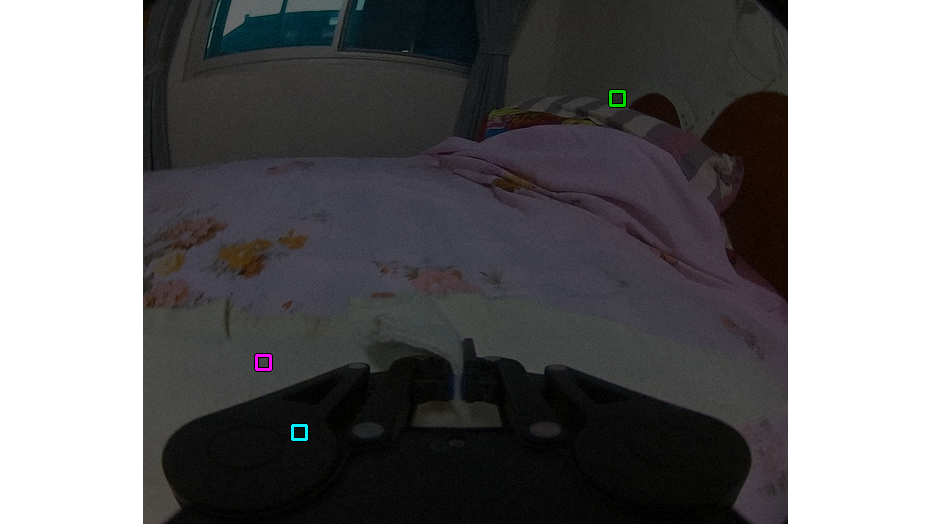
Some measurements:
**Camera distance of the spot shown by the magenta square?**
15.9 cm

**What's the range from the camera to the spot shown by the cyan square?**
5.2 cm

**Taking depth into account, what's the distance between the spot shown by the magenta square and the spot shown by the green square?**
142.5 cm

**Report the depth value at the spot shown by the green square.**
100.4 cm

